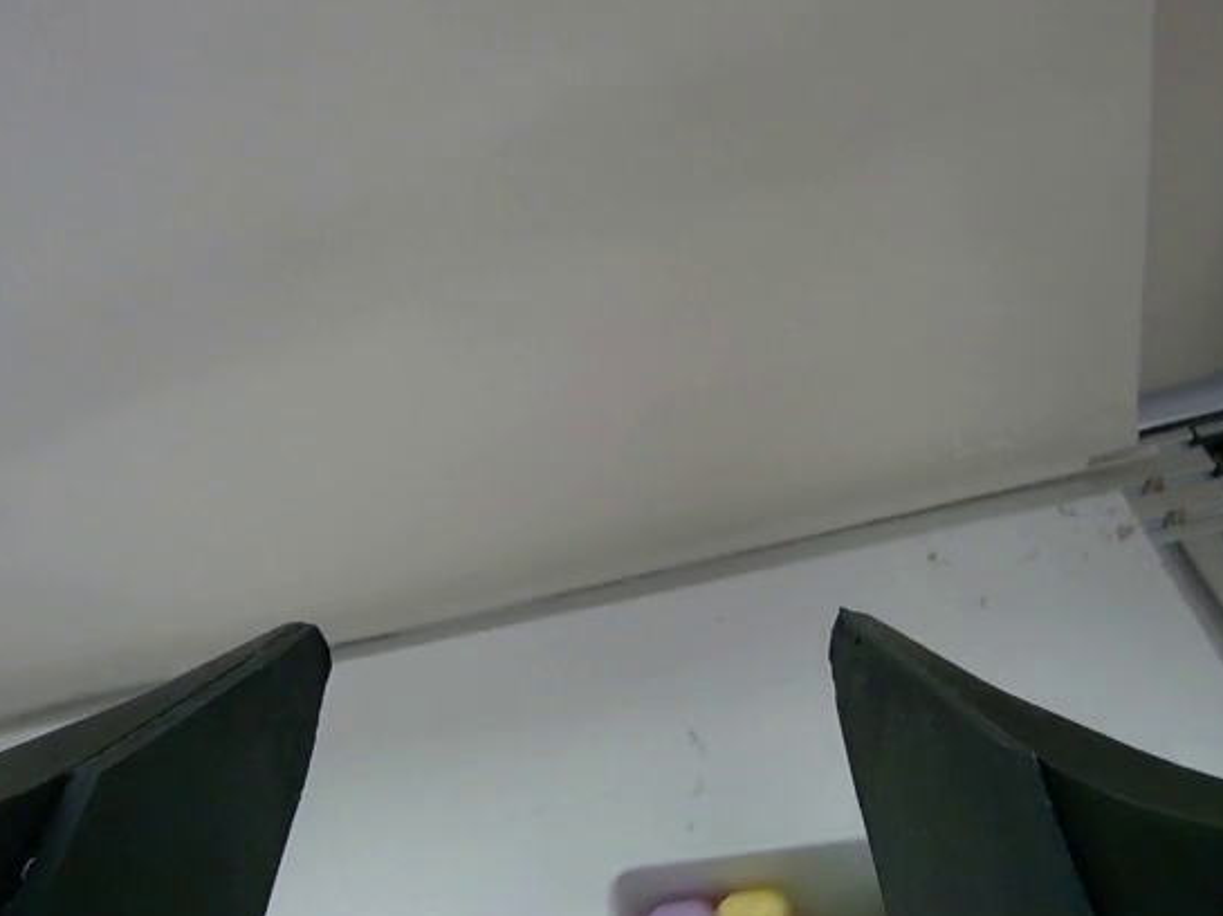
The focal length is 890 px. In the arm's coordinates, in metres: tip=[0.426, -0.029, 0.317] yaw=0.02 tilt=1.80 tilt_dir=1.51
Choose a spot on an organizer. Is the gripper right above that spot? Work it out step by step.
Organizer: at (831, 885)
Going straight down, the gripper lands: below the image
Error right in the image ≈ 0.018 m
Error up in the image ≈ 0.050 m
Image right, in the arm's axes = (cos(yaw), sin(yaw)) = (cos(0.02), sin(0.02)) = (1.000, 0.020)
Image up, in the arm's axes = (-sin(yaw), cos(yaw)) = (-0.020, 1.000)
Move = error right × image right + error up × image up = 0.018 × (1.000, 0.020) + 0.050 × (-0.020, 1.000) = (0.017, 0.050) m
Goal = tip + move = (0.426, -0.029) + (0.017, 0.050) = (0.443, 0.021) m
Distance to move = √(0.017² + 0.050²) = 0.053 m
Lined up (within 0.02 m)? 0.053 ≥ 0.02, so no
